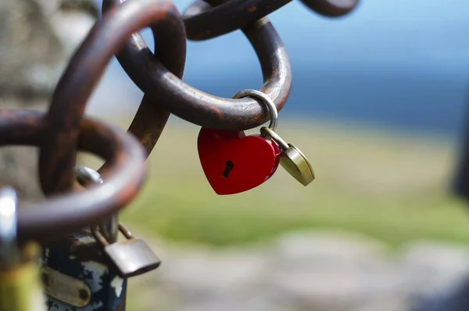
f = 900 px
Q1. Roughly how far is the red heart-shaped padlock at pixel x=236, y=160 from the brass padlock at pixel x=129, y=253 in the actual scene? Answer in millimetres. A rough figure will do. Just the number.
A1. 60

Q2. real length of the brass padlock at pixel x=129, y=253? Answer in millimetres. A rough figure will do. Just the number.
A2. 29

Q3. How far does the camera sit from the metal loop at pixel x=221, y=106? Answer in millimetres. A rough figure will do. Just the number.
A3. 330

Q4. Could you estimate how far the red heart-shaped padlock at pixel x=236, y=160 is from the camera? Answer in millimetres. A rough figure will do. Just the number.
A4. 373

